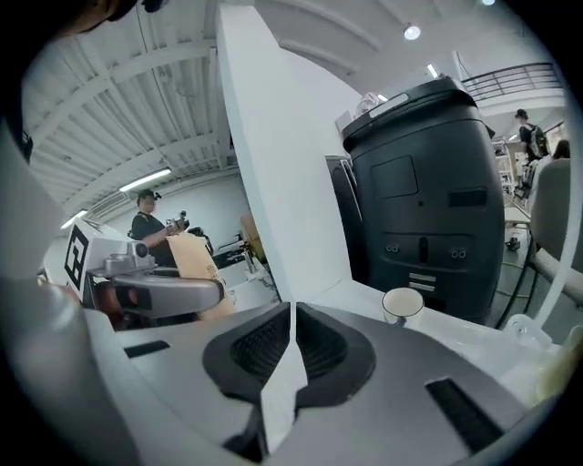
Tell me the distance from the viewpoint to the cup @ (402, 303). I need it in meters. Use a full sentence. Answer: From where the picture was taken, the cup @ (402, 303) is about 0.20 metres away.
Range to the spot at pixel (223, 224) in meters? Use a full sentence. Answer: The spot at pixel (223, 224) lies at roughly 3.16 metres from the camera.
What is the direct line distance between the cup @ (402, 303) and the spot at pixel (187, 186) in meters? Use a full sentence. Answer: The cup @ (402, 303) and the spot at pixel (187, 186) are 4.02 metres apart.
Need depth of the spot at pixel (191, 189) from the camera. I need it in meters. Use a full sentence. Answer: From where the picture was taken, the spot at pixel (191, 189) is about 2.84 metres away.
Looking at this photo, what's the depth of the spot at pixel (187, 186) in meters? Use a full sentence. Answer: The distance from the camera to the spot at pixel (187, 186) comes out to 2.77 metres.
